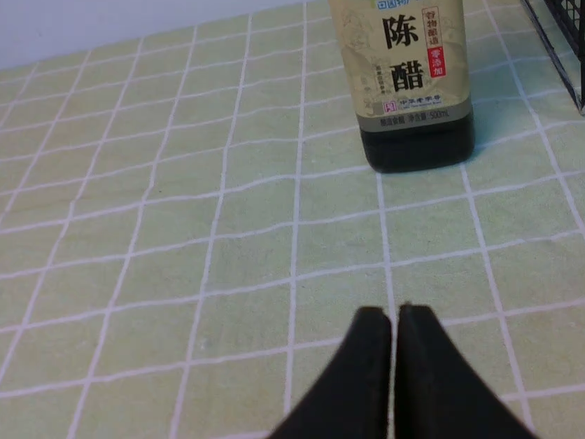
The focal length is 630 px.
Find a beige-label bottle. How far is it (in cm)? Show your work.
Pixel: (400, 53)
Opposite edges: (341, 54), (465, 43)
Apparent size = sqrt((465 - 341)^2 + (54 - 43)^2) = 124 px
Actual size: about 6.5 cm
Distance from the camera = focal length * actual size / apparent size = 630 * 6.5 / 124 = 33.0 cm
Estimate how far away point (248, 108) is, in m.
0.455
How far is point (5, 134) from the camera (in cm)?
48.4
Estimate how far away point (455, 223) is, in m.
0.332
